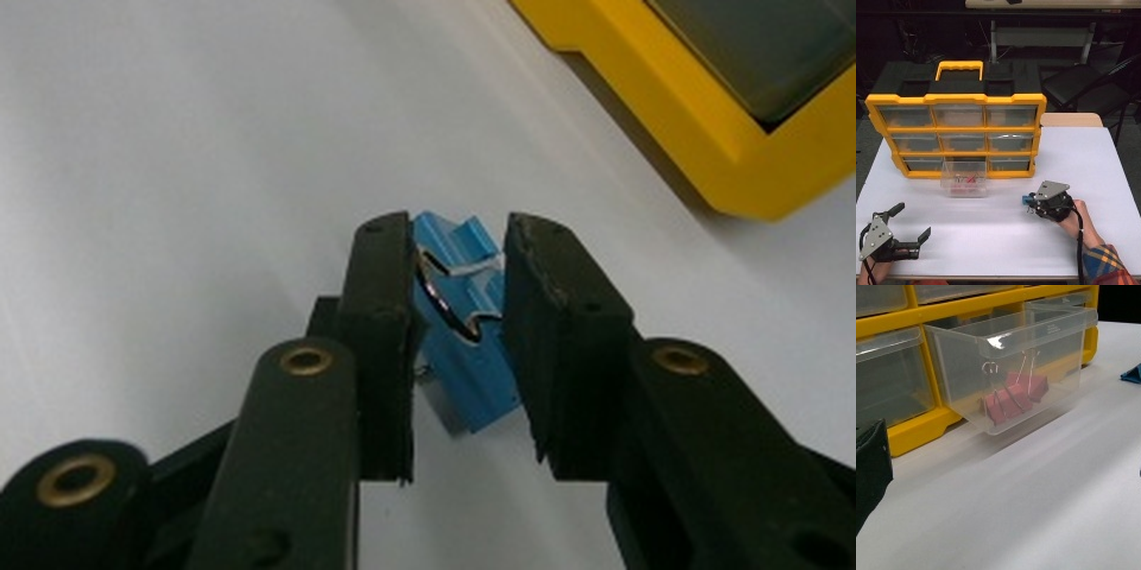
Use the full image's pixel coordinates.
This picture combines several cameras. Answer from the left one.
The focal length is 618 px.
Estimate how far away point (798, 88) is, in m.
0.142
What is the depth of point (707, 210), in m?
0.171
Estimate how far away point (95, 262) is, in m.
0.126
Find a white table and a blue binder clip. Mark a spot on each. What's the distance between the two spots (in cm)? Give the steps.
White table: pixel (21, 174), depth ≈ 13.1 cm
Blue binder clip: pixel (460, 345), depth ≈ 10.7 cm
Gap in the image plane ≈ 9.7 cm
Depth gap = 13.1 - 10.7 = 2.4 cm
Distance = sqrt(gap in the image plane^2 + depth gap^2) = sqrt(9.7^2 + 2.4^2) = 10.0 cm
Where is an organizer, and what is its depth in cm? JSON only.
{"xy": [715, 131], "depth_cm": 15.0}
